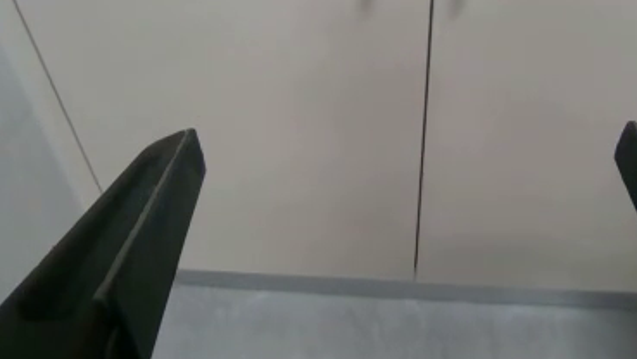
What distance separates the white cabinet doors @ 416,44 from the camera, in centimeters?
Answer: Roughly 49.7 centimeters from the viewpoint.
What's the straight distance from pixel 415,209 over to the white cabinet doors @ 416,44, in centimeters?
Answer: Roughly 21.6 centimeters.
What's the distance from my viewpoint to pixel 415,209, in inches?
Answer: Depth: 25.3 inches.
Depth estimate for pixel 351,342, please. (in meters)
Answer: Somewhere near 0.808 meters.
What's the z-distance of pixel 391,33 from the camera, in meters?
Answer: I'd say 0.494 meters.
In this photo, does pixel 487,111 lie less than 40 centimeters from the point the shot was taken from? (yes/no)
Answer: no
